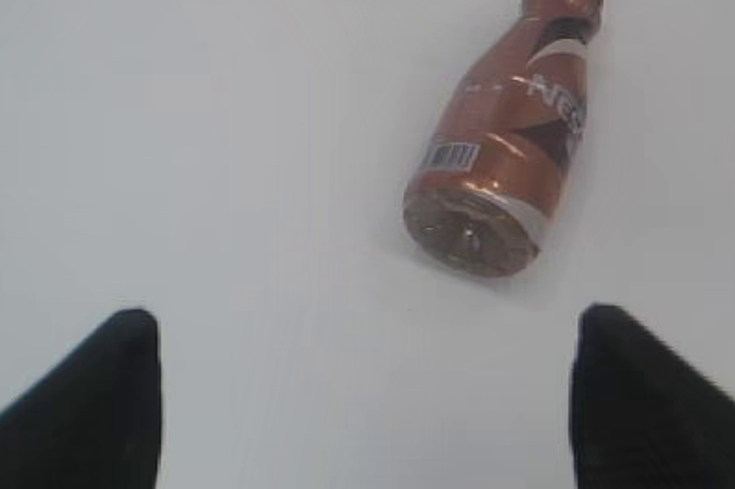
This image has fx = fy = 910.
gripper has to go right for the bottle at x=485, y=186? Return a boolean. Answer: true
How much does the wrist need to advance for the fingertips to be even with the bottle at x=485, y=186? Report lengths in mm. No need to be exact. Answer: 211 millimeters
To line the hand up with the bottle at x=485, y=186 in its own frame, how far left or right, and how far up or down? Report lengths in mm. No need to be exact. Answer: right: 48 millimeters; down: 69 millimeters
